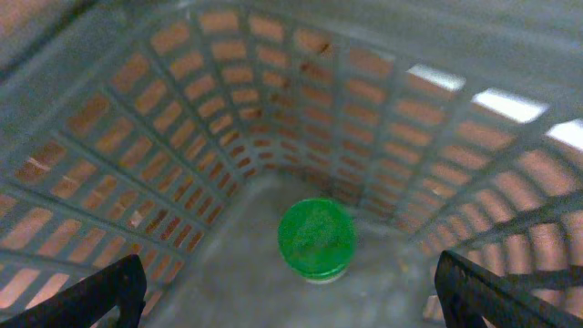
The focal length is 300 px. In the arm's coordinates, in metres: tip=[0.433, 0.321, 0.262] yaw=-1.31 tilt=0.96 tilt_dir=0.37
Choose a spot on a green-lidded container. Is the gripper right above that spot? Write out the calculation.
Green-lidded container: pixel (316, 235)
Spot straight below the gripper: (323, 307)
Error right in the image ≈ 0.000 m
Error up in the image ≈ 0.052 m
Image right, in the arm's axes = (cos(yaw), sin(yaw)) = (cos(-1.31), sin(-1.31)) = (0.258, -0.966)
Image up, in the arm's axes = (-sin(yaw), cos(yaw)) = (0.966, 0.258)
Move = error right × image right + error up × image up = 0.000 × (0.258, -0.966) + 0.052 × (0.966, 0.258) = (0.050, 0.013) m
Goal = tip + move = (0.433, 0.321) + (0.050, 0.013) = (0.483, 0.334) m
Distance to move = √(0.050² + 0.013²) = 0.052 m
Lined up (within 0.02 m)? 0.052 ≥ 0.02, so no
